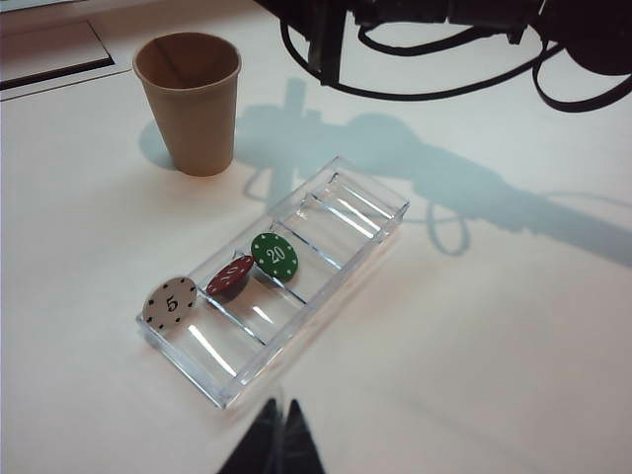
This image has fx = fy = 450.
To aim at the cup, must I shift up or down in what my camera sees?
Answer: up
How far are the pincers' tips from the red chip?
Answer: ~21.0 cm
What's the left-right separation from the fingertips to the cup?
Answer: 8.5 cm left
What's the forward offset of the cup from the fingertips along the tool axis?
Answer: ~25.3 cm
